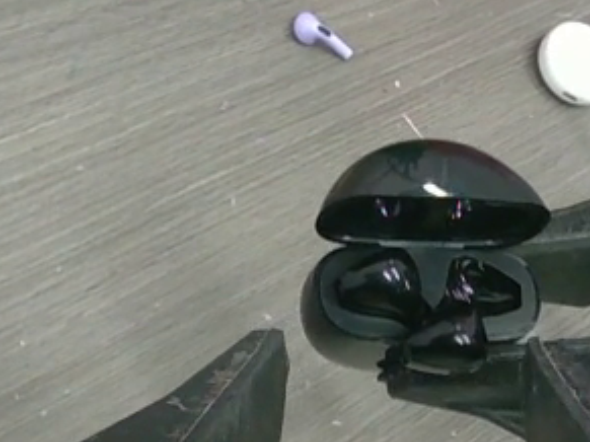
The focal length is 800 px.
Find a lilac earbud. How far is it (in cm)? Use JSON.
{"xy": [319, 33], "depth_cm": 39.4}
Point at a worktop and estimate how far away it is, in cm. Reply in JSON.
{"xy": [7, 177], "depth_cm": 32.5}
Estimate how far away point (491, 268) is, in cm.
16.1
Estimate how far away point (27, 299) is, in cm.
31.4
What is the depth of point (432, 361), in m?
0.158
